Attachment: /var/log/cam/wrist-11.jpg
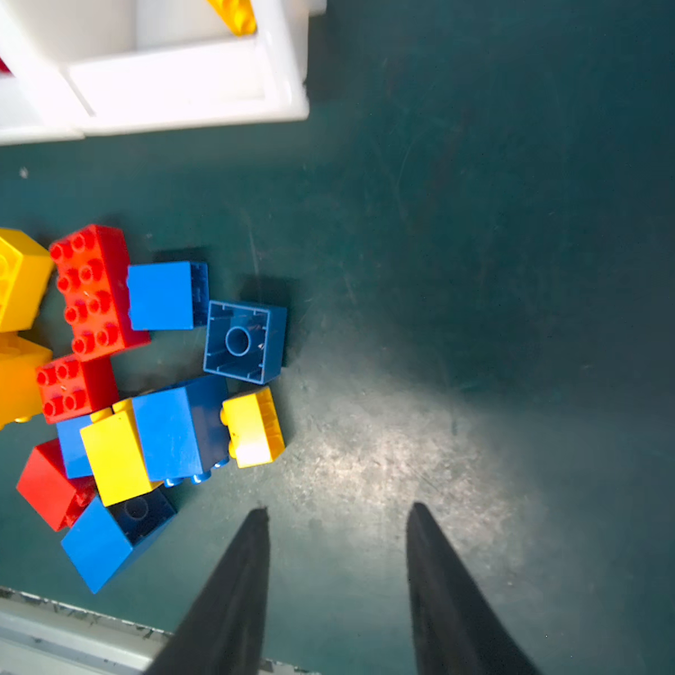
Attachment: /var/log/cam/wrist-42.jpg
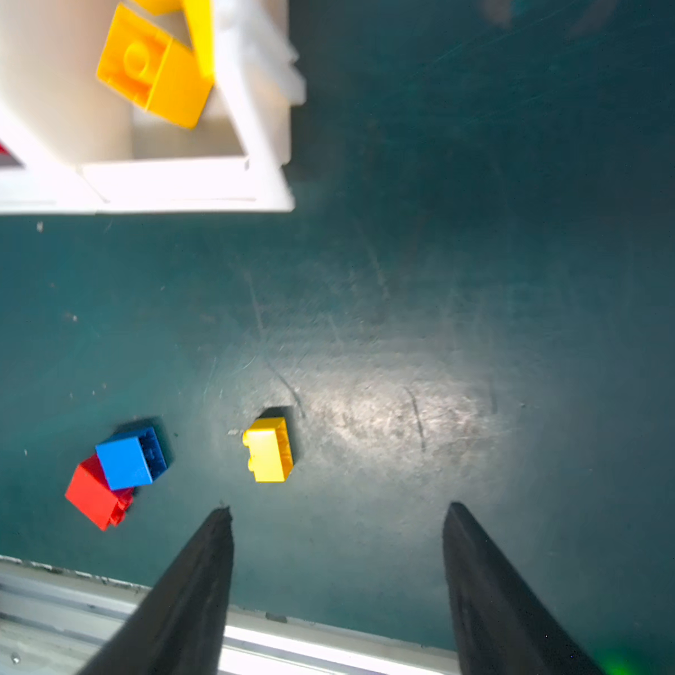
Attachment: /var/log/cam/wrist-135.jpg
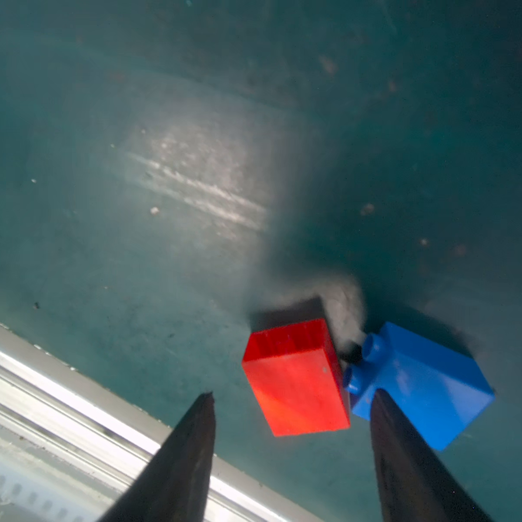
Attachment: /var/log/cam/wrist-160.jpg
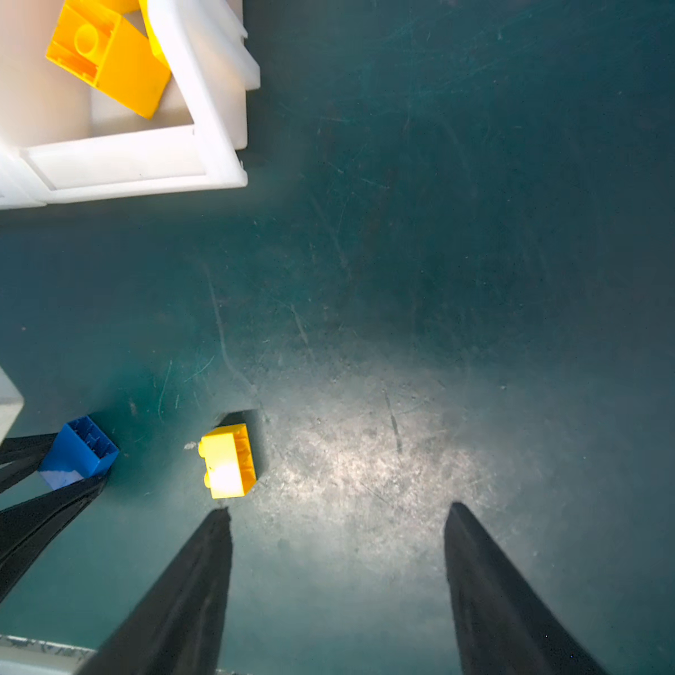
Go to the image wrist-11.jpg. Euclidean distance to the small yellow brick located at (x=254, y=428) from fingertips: 95 mm
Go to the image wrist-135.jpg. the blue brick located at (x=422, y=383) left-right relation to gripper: right
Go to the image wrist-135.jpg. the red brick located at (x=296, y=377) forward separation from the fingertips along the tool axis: 14 mm
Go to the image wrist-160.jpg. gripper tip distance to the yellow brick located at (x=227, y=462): 122 mm
